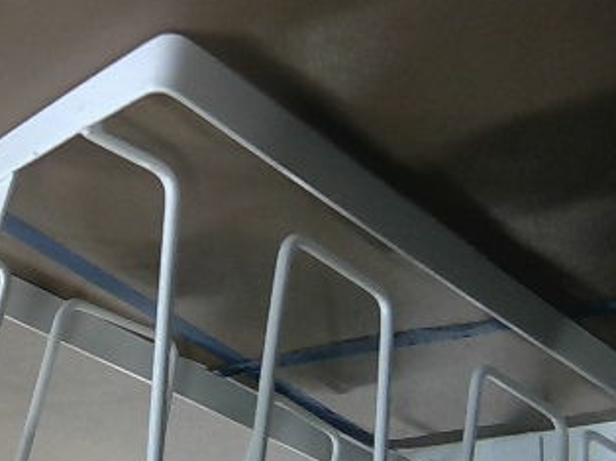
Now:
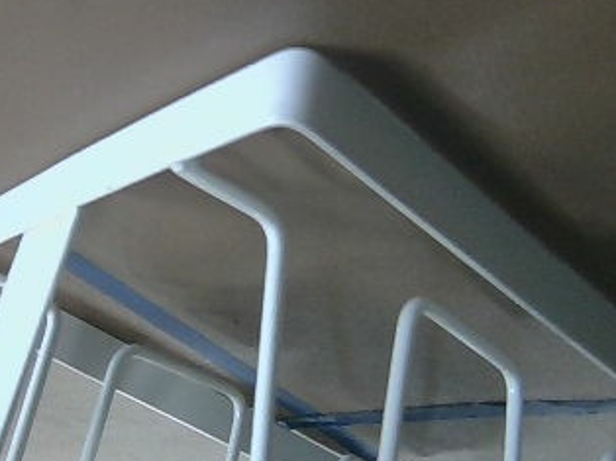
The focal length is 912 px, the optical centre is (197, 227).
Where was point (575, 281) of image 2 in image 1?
[419, 215]
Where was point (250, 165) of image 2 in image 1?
[148, 133]
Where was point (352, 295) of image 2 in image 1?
[252, 242]
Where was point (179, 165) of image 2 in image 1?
[86, 130]
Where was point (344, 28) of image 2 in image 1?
[202, 17]
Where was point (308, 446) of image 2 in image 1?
[242, 391]
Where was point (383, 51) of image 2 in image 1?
[234, 34]
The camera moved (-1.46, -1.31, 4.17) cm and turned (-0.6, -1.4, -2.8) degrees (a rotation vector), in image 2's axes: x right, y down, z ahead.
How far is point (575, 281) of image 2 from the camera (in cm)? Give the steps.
In image 1: (419, 215)
Lens distortion: small
Without the rotation = (419, 215) rotated by (0.6, 1.4, 2.8) degrees = (443, 217)
Shift in x = 443 - 575 = -132 px
Pixels from centre = 443 - 197 = 246 px
Depth = (focal length * move right - pixels from centre * move ahead) / shift = (912 * (-1.46) - 246 * 4.17) / (-132) = (-1331.52 - 1025.82) / (-132) = -2357.34 / (-132) = 17.9 cm
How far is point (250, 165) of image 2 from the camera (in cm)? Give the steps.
In image 1: (148, 133)
Lens distortion: small
Without the rotation = (148, 133) rotated by (0.6, 1.4, 2.8) degrees = (175, 122)
Shift in x = 175 - 250 = -75 px
Pixels from centre = 175 - 197 = -22 px
Depth = (focal length * move right - pixels from centre * move ahead) / shift = (912 * (-1.46) - (-22) * 4.17) / (-75) = (-1331.52 - (-91.74)) / (-75) = -1239.78 / (-75) = 16.5 cm
